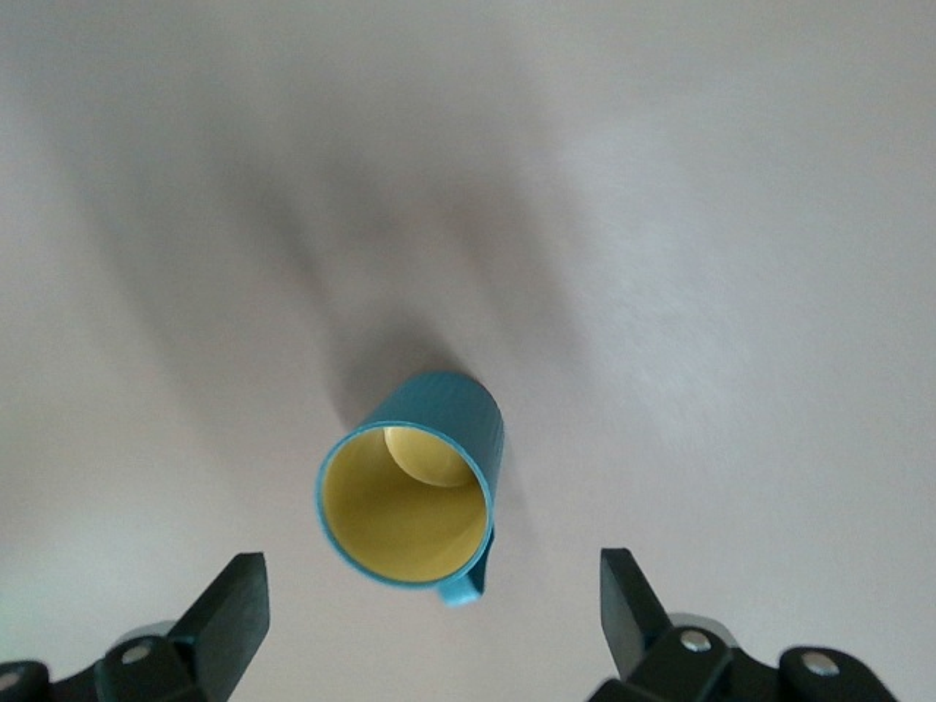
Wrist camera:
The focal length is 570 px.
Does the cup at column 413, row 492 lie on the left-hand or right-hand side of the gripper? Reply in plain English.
My answer: left.

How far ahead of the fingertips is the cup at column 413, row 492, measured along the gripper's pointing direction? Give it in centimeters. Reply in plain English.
Close to 15.9 centimetres.

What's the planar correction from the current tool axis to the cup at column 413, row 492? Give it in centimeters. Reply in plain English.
The gripper should go 2.1 centimetres to the left and 3.9 centimetres down.

